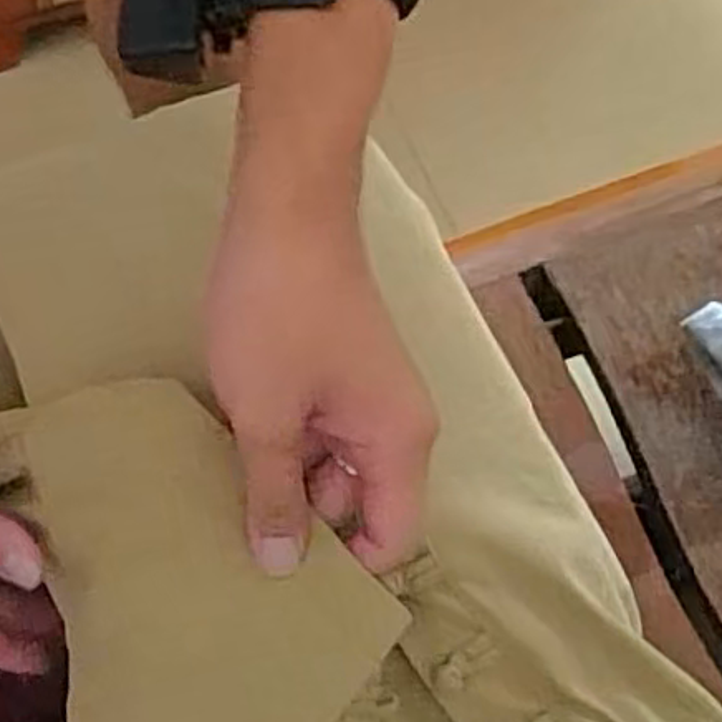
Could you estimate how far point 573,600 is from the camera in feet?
1.314

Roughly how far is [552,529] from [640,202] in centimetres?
45.0

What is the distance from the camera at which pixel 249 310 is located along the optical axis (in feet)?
1.118

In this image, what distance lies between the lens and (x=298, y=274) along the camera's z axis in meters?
0.333

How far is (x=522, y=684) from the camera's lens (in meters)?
0.393

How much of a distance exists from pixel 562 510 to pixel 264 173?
18.9 cm

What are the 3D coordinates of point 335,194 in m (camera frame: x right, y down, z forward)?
(-0.009, -0.054, 0.339)

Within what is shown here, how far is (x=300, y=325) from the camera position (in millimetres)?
333

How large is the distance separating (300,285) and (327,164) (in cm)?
4.0

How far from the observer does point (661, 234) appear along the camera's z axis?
31.00 inches

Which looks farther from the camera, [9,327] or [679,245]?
[679,245]

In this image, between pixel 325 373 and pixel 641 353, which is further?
pixel 641 353

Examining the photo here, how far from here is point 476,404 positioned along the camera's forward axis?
434 mm

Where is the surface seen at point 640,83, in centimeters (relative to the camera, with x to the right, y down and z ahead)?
(49.5, -48.9, 192.1)

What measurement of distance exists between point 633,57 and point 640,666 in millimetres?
1737

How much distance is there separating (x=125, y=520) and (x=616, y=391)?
448 mm

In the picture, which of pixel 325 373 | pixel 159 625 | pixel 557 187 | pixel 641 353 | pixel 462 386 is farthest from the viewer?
pixel 557 187

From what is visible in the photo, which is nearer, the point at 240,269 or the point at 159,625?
the point at 240,269

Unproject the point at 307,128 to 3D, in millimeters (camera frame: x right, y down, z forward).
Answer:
(-18, -73, 331)

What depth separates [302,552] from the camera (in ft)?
1.209

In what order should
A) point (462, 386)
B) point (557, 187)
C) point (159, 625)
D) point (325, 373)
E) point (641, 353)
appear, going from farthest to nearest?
point (557, 187) > point (641, 353) > point (462, 386) > point (159, 625) > point (325, 373)

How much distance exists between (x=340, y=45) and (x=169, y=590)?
207 mm

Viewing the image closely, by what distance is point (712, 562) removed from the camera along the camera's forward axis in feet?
2.293
